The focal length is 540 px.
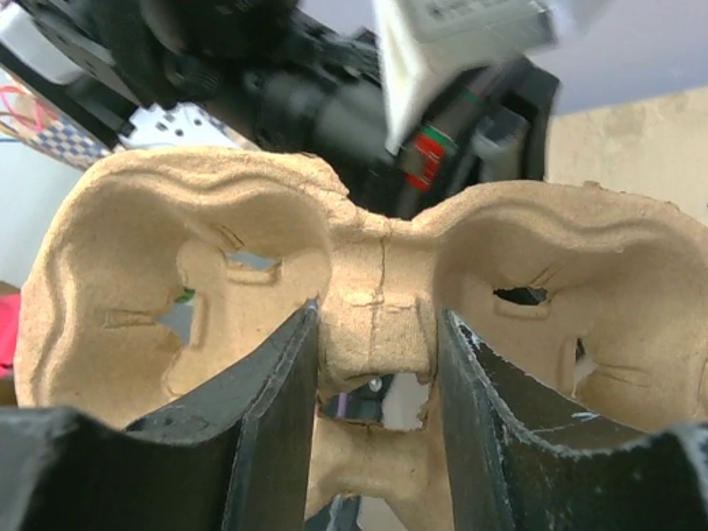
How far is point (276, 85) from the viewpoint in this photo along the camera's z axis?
19.6 centimetres

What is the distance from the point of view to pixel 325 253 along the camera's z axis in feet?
0.539

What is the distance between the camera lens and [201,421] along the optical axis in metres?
0.074

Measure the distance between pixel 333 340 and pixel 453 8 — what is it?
0.085m

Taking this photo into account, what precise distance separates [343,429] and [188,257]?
0.259 feet

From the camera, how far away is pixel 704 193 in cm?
47.9

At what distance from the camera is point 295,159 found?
14.7 centimetres

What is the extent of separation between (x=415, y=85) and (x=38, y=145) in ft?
2.338

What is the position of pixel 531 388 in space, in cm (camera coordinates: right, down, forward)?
(2.9, 2.0, 8.7)

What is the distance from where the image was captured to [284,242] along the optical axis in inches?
6.86

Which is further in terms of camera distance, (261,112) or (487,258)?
(261,112)

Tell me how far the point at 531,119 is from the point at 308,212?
7.9 centimetres

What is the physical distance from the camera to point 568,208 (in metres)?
0.144

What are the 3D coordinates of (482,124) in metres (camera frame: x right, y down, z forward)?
(0.038, -0.042, 0.157)

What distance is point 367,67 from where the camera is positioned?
19.4 cm

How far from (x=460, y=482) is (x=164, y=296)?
12.4cm

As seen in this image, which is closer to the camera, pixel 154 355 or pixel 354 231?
pixel 354 231

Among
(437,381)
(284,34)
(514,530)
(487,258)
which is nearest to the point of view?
(514,530)

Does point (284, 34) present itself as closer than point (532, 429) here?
No

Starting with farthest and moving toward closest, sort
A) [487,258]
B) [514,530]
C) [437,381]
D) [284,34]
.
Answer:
[284,34] → [487,258] → [437,381] → [514,530]

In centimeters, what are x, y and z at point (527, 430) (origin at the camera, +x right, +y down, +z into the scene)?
(2.1, 2.0, 6.5)

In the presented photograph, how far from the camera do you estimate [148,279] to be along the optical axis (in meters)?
0.181

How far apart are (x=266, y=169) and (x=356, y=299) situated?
43 millimetres
